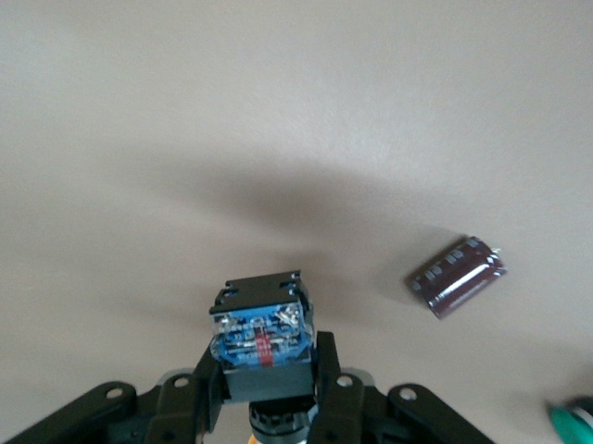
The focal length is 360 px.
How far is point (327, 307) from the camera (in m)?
0.252
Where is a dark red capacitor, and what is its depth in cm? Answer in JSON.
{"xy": [458, 273], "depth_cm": 21.9}
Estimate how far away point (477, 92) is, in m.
0.223
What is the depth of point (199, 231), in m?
0.248
